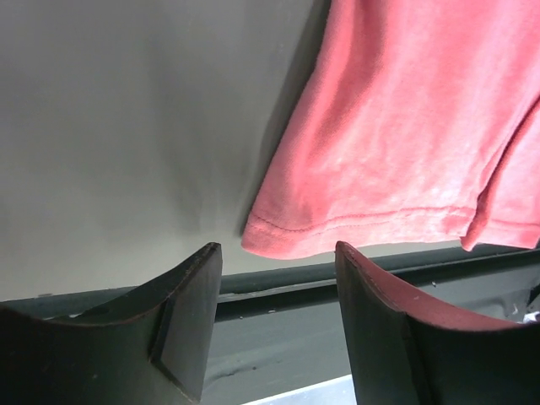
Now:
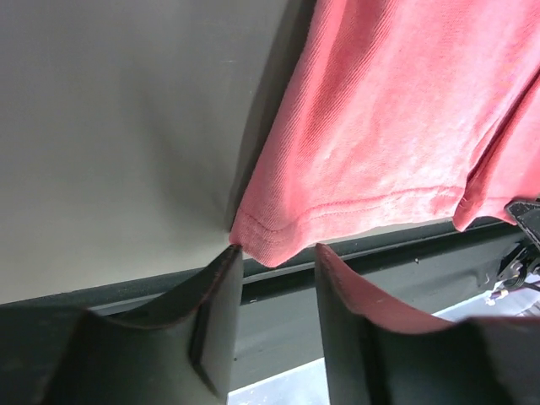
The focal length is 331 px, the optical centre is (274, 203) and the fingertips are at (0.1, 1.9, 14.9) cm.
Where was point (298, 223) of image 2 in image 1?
[312, 231]
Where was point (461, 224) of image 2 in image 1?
[467, 244]
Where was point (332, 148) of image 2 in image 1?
[342, 163]
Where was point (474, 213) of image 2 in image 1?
[479, 233]
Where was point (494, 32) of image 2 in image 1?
[489, 66]
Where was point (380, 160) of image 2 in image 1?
[389, 177]
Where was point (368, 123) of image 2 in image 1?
[375, 143]
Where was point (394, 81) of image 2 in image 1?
[397, 107]
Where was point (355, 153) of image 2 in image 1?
[364, 168]
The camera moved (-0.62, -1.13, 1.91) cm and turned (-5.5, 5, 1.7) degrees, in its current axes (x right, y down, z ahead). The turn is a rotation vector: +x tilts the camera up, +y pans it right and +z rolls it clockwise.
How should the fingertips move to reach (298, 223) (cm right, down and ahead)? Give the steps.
Match in image 1: (312, 231)
Lens distortion: small
With the camera's turn undone = (312, 231) rotated by (5.5, -5, -1.7) degrees = (283, 198)
Parallax in y = 198 - 223 = -25 px
Pixels from centre = 198 - 203 = -5 px
Depth = (focal length * move down - pixels from centre * move ahead) / parallax = (331 * (-1.13) - (-5) * 1.91) / (-25) = (-374.03 - (-9.55)) / (-25) = -364.48 / (-25) = 14.6 cm
Right of the camera = (x - centre x) * depth / focal length = (298 - 274) * 14.6 / 331 = 1.1 cm
Down from the camera = (y - centre y) * depth / focal length = (223 - 203) * 14.6 / 331 = 0.9 cm
Offset = (right, down, depth) - fingertips = (1.1, 0.9, 14.6) - (0.1, 1.9, 14.9) = (1.0, -1.0, -0.3) cm
If I closed now, would that point be between the fingertips? maybe
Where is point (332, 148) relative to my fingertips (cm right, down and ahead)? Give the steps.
Match in image 1: (342, 163)
Lens distortion: small
With the camera's turn undone = (342, 163) rotated by (5.5, -5, -1.7) degrees = (312, 129)
Parallax in x = 312 - 332 = -20 px
Pixels from centre = 312 - 274 = 38 px
Depth = (focal length * move right - pixels from centre * move ahead) / parallax = (331 * (-0.62) - 38 * 1.91) / (-20) = (-205.22 - 72.58) / (-20) = -277.8 / (-20) = 13.9 cm
Right of the camera = (x - centre x) * depth / focal length = (332 - 274) * 13.9 / 331 = 2.4 cm
Down from the camera = (y - centre y) * depth / focal length = (148 - 203) * 13.9 / 331 = -2.3 cm
Offset = (right, down, depth) - fingertips = (2.4, -2.3, 13.9) - (0.1, 1.9, 14.9) = (2.3, -4.2, -1.0) cm
If I closed now, would that point be between the fingertips? no
